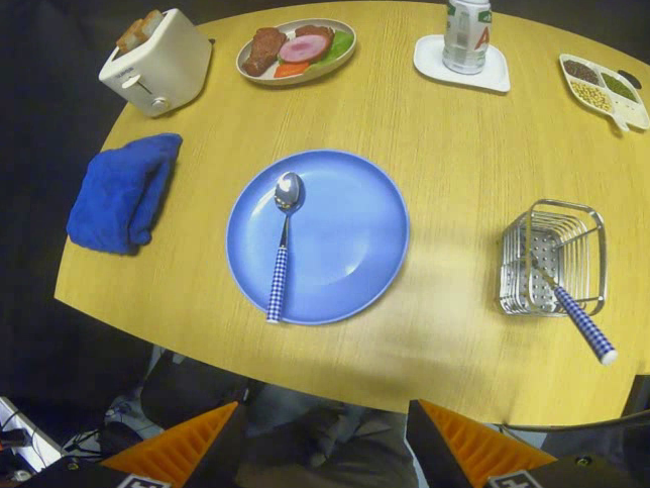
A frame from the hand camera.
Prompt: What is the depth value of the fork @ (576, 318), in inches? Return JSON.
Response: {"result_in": 7.9}

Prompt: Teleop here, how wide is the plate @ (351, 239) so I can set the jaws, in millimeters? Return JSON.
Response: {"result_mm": 203}

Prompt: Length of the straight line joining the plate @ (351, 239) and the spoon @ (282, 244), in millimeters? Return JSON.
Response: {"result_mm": 75}

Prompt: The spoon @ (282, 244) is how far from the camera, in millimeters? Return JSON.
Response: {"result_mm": 355}

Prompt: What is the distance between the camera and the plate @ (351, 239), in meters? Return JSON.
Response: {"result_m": 0.351}

